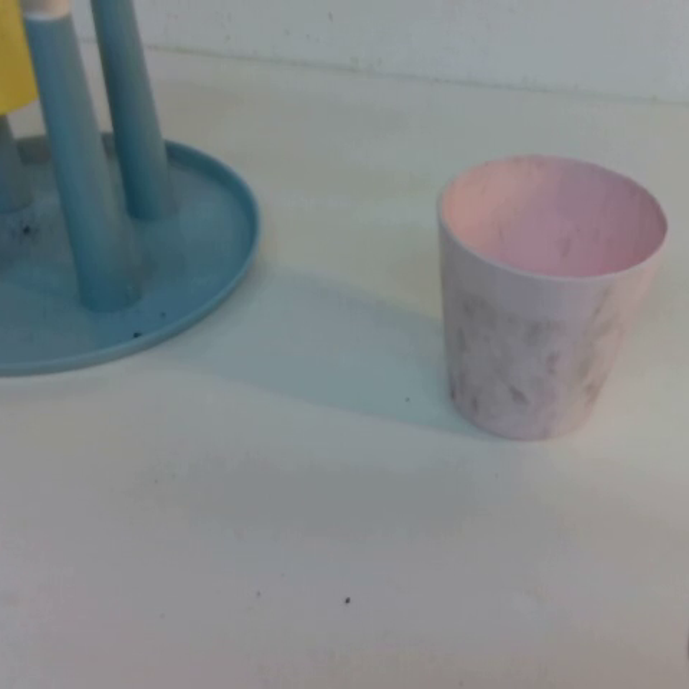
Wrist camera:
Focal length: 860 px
Tell me the width of the pink cup in the real world. [mm] Number only. -> 68
Sanity check: how long is the pink cup really? [mm] Number only. -> 106
